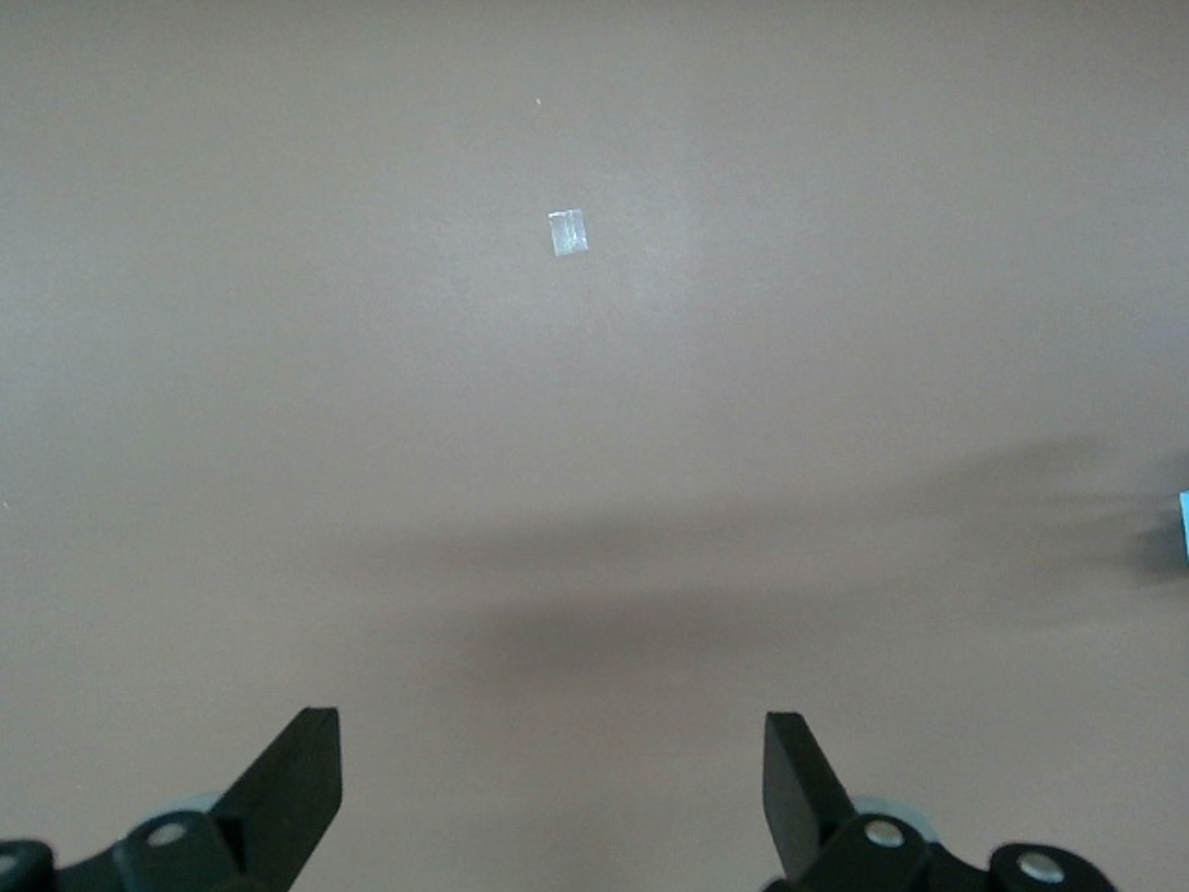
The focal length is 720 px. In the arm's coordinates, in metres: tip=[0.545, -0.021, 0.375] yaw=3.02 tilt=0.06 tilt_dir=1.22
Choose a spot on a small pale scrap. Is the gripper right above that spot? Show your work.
Small pale scrap: pixel (567, 223)
Where the gripper would land: (593, 464)
Error right in the picture: about -0.014 m
Error up in the picture: about 0.175 m
Picture right, in the arm's axes = (cos(yaw), sin(yaw)) = (cos(3.02), sin(3.02)) = (-0.993, 0.121)
Picture up, in the arm's axes = (-sin(yaw), cos(yaw)) = (-0.121, -0.993)
Move = error right * picture right + error up * picture up = -0.014 * (-0.993, 0.121) + 0.175 * (-0.121, -0.993) = (-0.007, -0.175) m
Goal = tip + move = (0.545, -0.021) + (-0.007, -0.175) = (0.538, -0.196) m
Distance to move = sqrt((-0.007)^2 + (-0.175)^2) = 0.175 m
Lined up (within 0.02 m)? 0.175 >= 0.02, so no
